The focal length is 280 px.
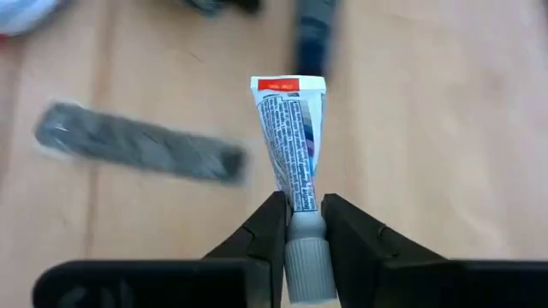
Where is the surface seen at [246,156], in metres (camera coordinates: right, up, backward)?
(-0.021, 0.000, -0.202)

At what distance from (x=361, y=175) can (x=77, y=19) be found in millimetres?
237

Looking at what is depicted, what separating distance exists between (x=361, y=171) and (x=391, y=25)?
0.155 metres

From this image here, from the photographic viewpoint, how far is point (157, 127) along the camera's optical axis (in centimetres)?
18.9

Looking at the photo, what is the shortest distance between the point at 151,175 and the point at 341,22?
20.9 cm

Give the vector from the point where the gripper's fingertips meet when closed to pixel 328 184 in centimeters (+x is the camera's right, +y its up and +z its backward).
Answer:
(3.1, -0.3, -10.6)

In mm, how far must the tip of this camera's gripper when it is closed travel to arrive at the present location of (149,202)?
114

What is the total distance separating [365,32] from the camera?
259mm

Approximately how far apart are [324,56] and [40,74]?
0.651 feet

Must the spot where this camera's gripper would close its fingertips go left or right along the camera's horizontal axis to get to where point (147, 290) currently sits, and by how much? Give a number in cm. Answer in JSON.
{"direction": "left", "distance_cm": 2.7}

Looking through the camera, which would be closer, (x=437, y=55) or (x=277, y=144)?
(x=277, y=144)

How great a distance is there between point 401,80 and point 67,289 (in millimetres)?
281

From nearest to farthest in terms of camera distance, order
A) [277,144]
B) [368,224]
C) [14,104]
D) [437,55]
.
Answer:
[368,224], [277,144], [14,104], [437,55]

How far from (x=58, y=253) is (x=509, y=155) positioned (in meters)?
0.386

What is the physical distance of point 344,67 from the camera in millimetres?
244

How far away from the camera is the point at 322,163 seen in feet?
0.714

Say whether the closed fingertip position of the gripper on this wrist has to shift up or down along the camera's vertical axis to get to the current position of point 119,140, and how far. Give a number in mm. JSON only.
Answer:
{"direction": "up", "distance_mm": 29}

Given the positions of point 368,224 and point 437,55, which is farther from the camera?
point 437,55

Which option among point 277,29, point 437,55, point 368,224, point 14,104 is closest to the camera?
point 368,224

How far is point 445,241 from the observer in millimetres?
234

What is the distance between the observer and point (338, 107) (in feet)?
0.765

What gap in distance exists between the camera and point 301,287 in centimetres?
8.2

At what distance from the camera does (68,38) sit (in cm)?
18.5

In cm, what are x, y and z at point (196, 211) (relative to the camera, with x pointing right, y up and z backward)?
(-5.2, -3.7, -18.4)

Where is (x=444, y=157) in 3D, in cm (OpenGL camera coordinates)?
(15.7, -0.2, -25.4)

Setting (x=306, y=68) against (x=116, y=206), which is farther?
(x=306, y=68)

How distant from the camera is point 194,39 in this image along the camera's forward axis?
0.210 meters
